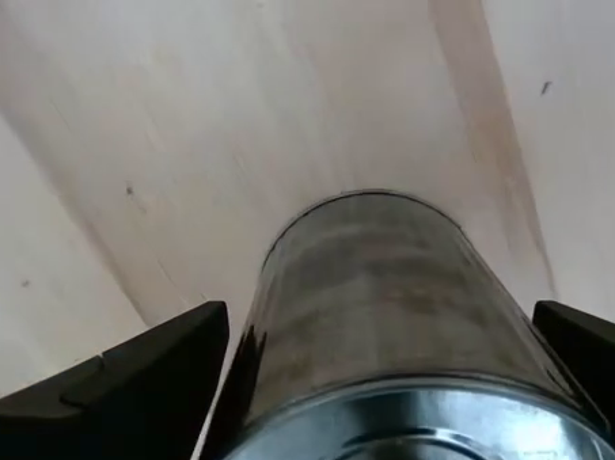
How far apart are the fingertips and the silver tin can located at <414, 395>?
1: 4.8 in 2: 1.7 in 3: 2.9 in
2

